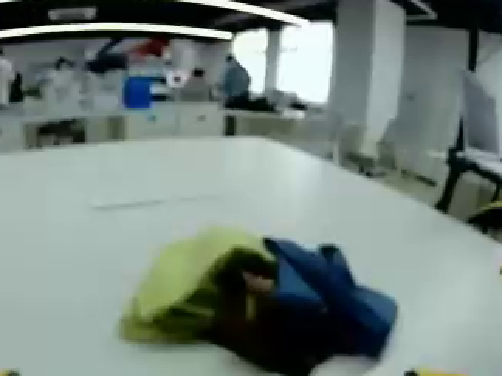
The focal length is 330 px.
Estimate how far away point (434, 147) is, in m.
3.74
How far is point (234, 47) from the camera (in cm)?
596.7
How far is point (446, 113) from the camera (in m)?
3.45
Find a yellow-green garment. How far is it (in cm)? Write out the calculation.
Position in the image: (174, 302)
Opposite edges: (134, 339), (242, 231)
Size in the image = √((242 − 134)² + (339 − 231)²) = 153 px
Real size ≈ 13.6 cm
Distance = focal length × real size ÷ size in the image = 330 × 13.6 ÷ 153 = 29.3 cm
